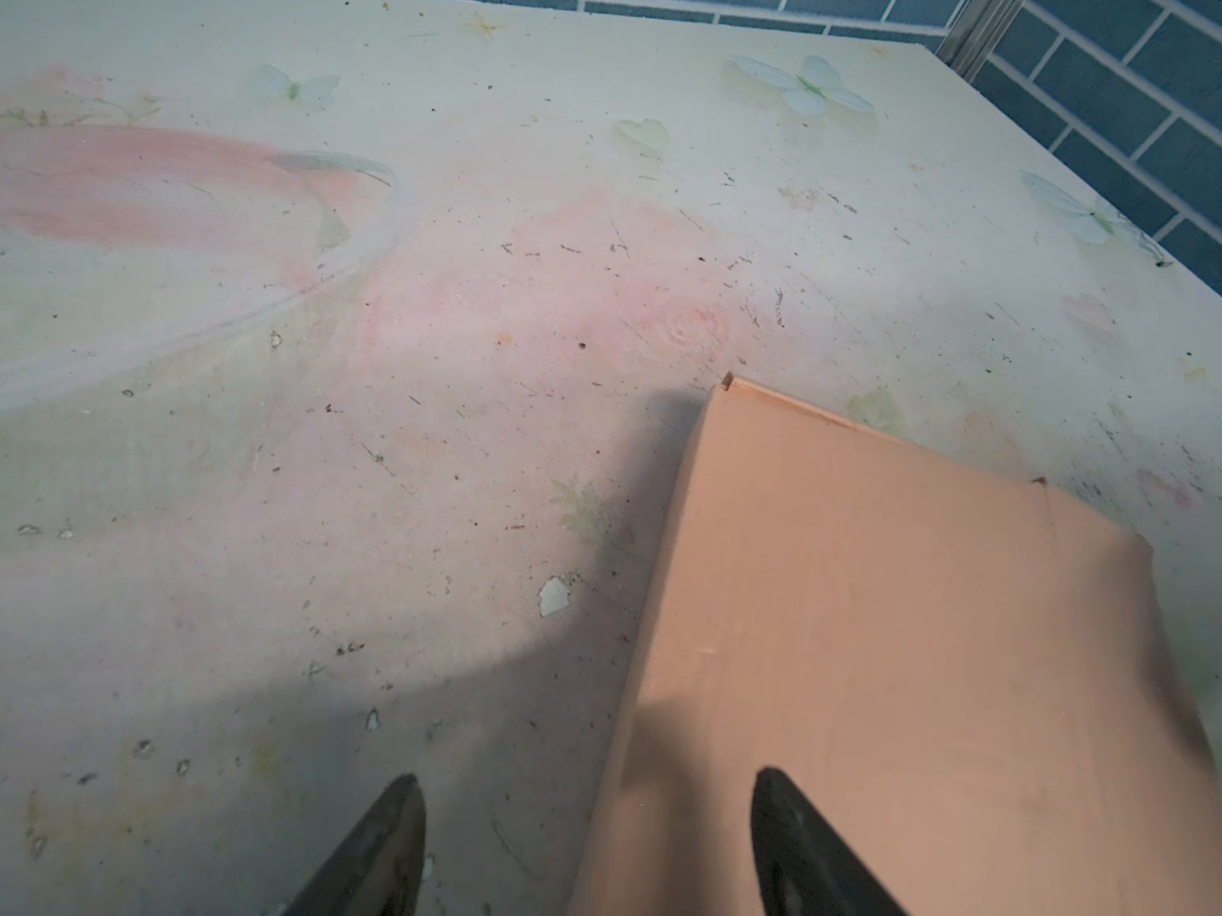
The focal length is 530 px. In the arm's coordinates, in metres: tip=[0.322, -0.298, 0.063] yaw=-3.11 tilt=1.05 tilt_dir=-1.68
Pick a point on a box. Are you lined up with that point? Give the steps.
Box: pixel (912, 667)
Spot straight below the gripper: (531, 816)
Error right in the image ≈ 0.086 m
Error up in the image ≈ 0.027 m
Image right, in the arm's axes = (cos(yaw), sin(yaw)) = (cos(-3.11), sin(-3.11)) = (-1.000, -0.032)
Image up, in the arm's axes = (-sin(yaw), cos(yaw)) = (0.032, -1.000)
Move = error right × image right + error up × image up = 0.086 × (-1.000, -0.032) + 0.027 × (0.032, -1.000) = (-0.085, -0.030) m
Goal = tip + move = (0.322, -0.298) + (-0.085, -0.030) = (0.237, -0.328) m
Distance to move = √((-0.085)² + (-0.030)²) = 0.090 m
Lined up (within 0.02 m)? 0.090 ≥ 0.02, so no
